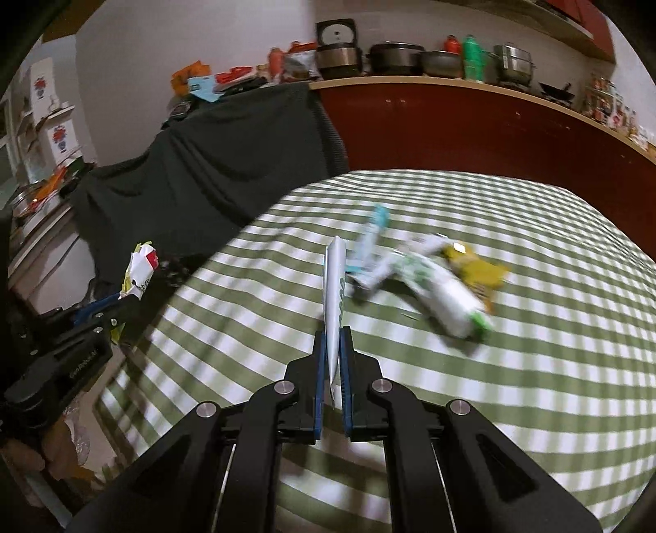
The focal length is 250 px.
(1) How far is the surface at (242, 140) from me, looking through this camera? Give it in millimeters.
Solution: 1143 millimeters
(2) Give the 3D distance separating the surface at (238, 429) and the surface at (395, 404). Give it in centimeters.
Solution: 5 centimeters
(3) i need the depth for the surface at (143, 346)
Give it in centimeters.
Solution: 19 centimeters
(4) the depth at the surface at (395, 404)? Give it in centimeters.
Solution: 7 centimeters
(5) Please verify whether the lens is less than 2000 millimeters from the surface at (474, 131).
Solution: Yes
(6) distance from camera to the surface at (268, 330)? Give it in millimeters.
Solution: 186 millimeters
